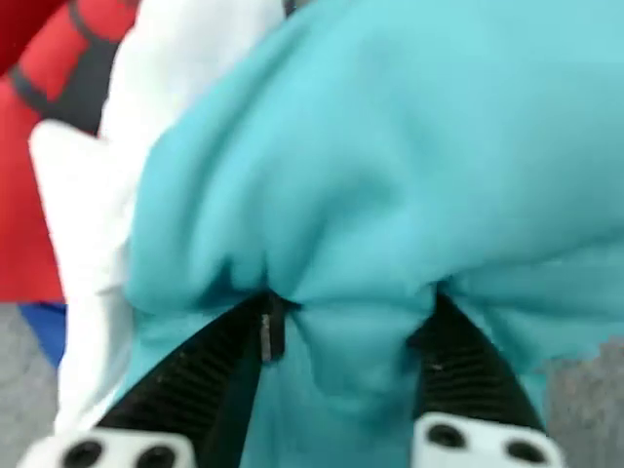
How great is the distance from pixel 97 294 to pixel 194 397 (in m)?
0.055

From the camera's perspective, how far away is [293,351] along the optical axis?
0.398ft

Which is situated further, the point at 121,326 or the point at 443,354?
the point at 121,326

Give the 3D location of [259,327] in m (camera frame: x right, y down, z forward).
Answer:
(-0.011, 0.026, 0.116)

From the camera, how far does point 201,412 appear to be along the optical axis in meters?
0.085

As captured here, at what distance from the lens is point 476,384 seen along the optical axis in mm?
89

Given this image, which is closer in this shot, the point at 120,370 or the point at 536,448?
the point at 536,448

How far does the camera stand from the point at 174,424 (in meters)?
0.082

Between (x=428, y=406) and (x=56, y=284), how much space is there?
0.402ft

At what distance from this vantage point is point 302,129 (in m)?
0.104

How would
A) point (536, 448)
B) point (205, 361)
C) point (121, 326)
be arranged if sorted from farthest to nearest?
point (121, 326)
point (205, 361)
point (536, 448)

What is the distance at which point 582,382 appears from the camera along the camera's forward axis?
0.138m

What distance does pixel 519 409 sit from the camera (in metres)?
0.083

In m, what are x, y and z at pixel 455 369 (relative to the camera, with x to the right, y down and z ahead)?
(0.033, 0.029, 0.093)

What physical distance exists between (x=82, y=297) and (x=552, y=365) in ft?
0.467

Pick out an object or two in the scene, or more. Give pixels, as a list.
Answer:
- white shirt (93,186)
- red shirt (24,224)

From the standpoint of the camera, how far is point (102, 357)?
13.1cm

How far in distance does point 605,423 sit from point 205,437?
13.0cm
